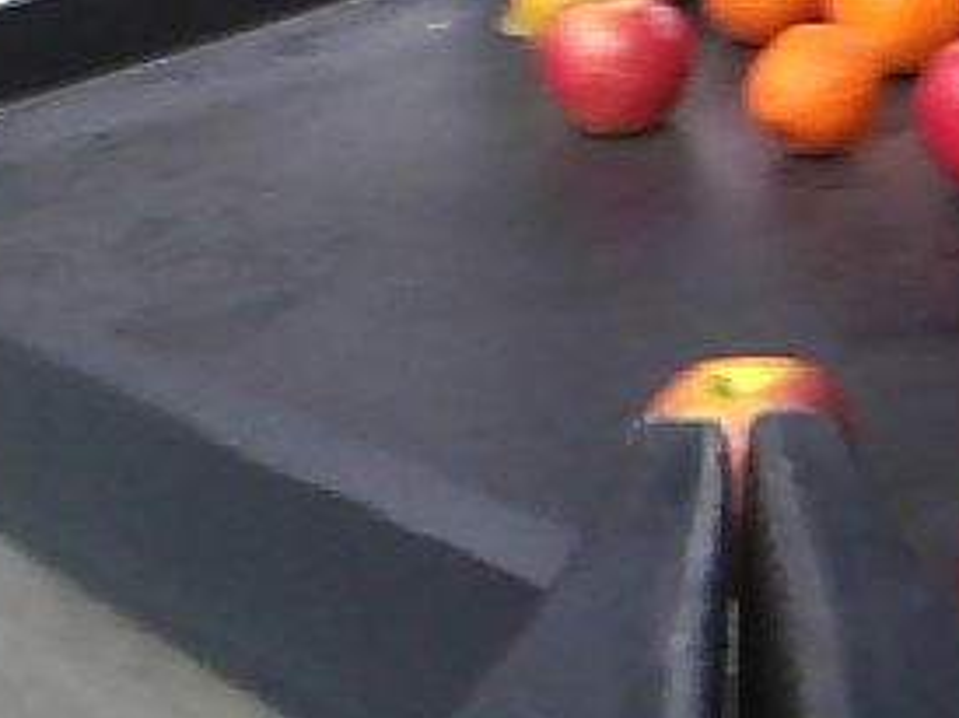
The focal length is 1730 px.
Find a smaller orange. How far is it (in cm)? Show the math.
Pixel: (813, 85)
Edges: (770, 133), (867, 37)
Size in the image = √((867 − 770)² + (133 − 37)²) = 136 px
Real size ≈ 8.0 cm
Distance = focal length × real size / size in the image = 1730 × 8.0 / 136 = 101.8 cm
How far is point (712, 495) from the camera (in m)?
0.103
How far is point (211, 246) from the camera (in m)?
0.989
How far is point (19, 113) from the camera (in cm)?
128.8
